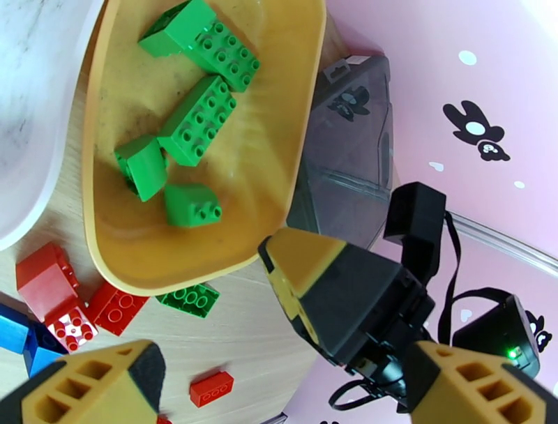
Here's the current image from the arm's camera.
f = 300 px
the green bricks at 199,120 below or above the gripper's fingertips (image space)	above
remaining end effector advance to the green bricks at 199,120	140 millimetres
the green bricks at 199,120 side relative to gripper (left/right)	left
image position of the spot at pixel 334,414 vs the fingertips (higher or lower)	lower
